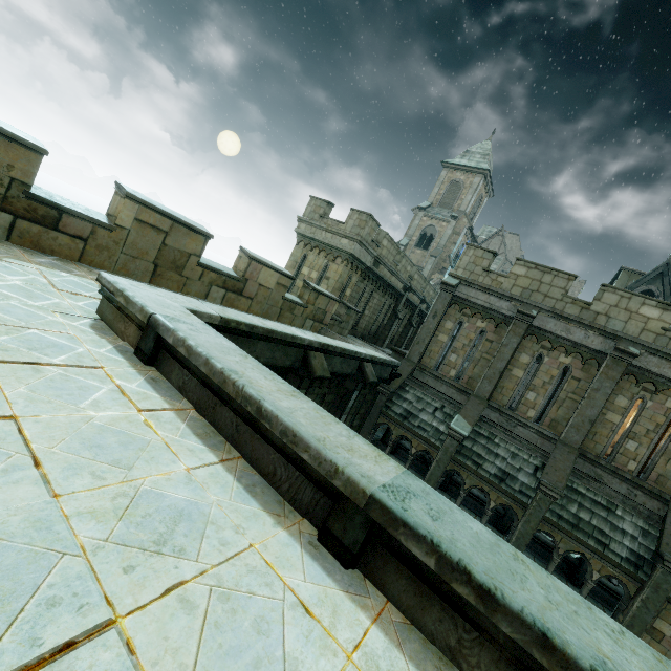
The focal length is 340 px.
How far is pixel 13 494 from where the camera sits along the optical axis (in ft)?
5.91

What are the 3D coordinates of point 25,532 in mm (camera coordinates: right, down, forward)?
(-1503, 954, 1628)

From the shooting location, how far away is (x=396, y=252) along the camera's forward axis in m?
19.7

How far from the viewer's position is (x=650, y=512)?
10664mm

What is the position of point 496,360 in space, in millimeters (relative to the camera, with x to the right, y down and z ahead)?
(6393, 979, 13328)

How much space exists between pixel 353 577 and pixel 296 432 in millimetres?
1088

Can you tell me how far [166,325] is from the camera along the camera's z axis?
3.84 metres

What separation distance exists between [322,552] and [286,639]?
0.73 m

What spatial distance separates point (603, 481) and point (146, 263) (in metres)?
15.6

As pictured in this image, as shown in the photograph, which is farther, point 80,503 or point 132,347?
point 132,347

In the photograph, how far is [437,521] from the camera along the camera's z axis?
2.40 meters

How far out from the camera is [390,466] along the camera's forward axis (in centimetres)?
296

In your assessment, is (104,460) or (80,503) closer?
(80,503)

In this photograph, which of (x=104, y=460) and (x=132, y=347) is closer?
(x=104, y=460)

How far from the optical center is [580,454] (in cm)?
1171

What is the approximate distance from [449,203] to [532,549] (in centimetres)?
3464

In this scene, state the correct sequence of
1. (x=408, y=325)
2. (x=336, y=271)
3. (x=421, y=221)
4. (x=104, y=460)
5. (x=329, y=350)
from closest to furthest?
(x=104, y=460) → (x=329, y=350) → (x=336, y=271) → (x=408, y=325) → (x=421, y=221)

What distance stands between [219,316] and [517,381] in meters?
11.9

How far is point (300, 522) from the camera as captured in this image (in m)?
2.64

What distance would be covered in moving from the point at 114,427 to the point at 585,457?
1419 cm

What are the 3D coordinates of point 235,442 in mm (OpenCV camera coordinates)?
(-954, 1024, 3197)

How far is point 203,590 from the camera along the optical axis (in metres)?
1.78

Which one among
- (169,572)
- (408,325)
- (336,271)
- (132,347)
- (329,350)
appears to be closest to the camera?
(169,572)
